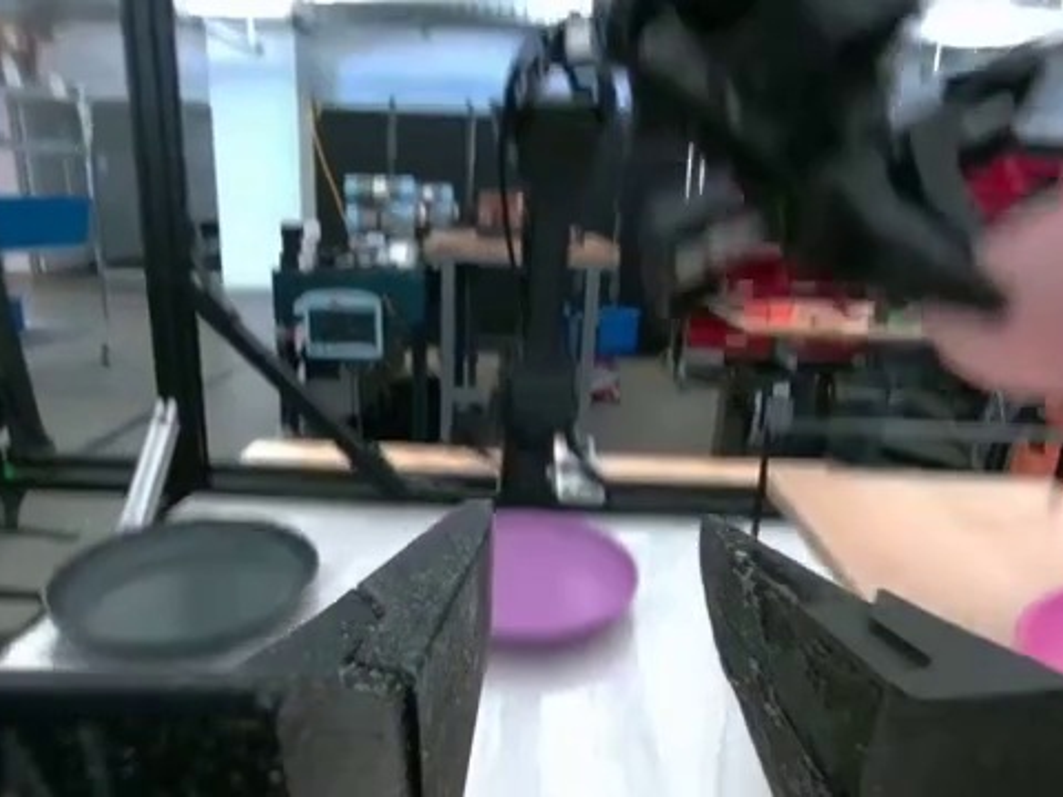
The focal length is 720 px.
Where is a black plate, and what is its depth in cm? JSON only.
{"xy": [187, 587], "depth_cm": 57.2}
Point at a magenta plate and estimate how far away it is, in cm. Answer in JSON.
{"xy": [565, 567], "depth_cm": 62.4}
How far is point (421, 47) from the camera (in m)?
4.644
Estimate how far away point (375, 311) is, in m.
2.567
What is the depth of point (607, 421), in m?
3.456
